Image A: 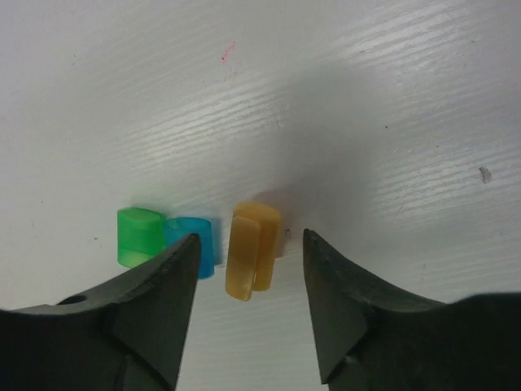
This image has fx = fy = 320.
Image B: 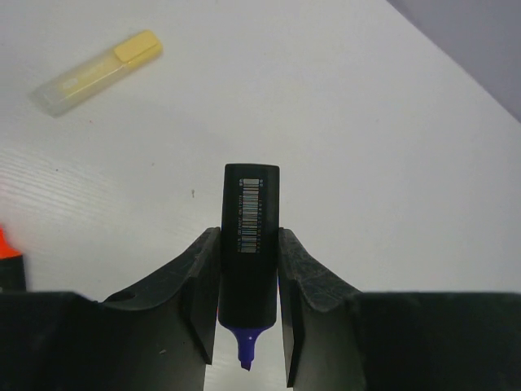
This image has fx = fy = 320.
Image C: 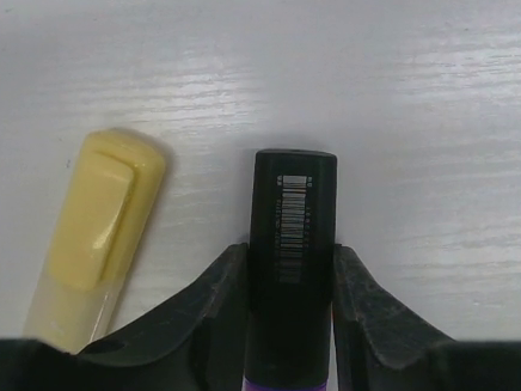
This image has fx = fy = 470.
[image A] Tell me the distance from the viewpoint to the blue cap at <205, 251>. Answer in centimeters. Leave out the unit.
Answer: 17.0
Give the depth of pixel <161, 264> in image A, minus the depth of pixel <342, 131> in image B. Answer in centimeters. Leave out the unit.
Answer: -30.2
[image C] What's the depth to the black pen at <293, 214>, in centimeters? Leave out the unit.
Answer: 13.6
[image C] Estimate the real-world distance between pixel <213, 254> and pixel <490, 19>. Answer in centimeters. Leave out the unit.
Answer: 10.8
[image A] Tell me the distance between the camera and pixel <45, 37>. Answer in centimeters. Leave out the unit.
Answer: 16.5
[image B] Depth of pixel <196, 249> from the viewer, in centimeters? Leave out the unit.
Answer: 11.4
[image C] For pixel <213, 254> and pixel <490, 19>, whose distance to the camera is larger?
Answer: pixel <213, 254>
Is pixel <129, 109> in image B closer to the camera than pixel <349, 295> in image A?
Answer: nope
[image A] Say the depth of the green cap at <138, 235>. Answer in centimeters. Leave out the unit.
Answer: 17.3
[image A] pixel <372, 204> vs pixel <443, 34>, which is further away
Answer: pixel <372, 204>
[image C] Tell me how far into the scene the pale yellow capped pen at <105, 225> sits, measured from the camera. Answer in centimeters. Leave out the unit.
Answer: 13.4
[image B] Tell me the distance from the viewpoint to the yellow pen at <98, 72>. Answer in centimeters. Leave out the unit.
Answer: 27.0
